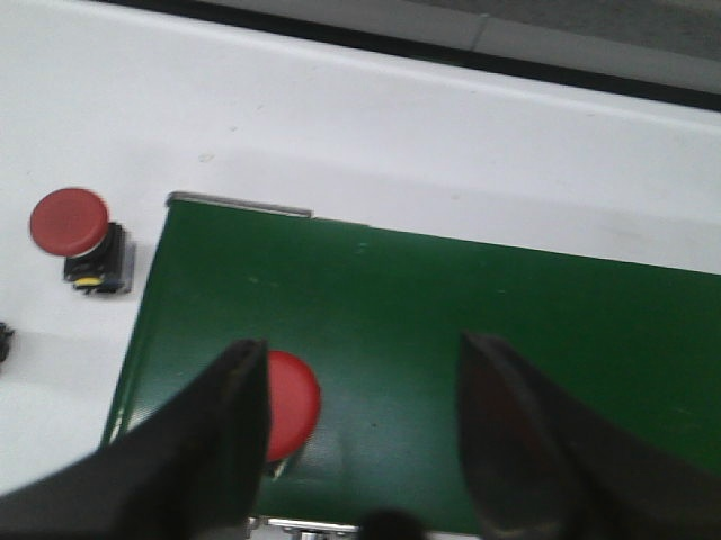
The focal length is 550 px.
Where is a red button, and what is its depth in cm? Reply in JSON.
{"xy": [293, 403], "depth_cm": 21.8}
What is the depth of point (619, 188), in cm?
41.4
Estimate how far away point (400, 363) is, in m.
0.280
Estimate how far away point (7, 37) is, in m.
0.407
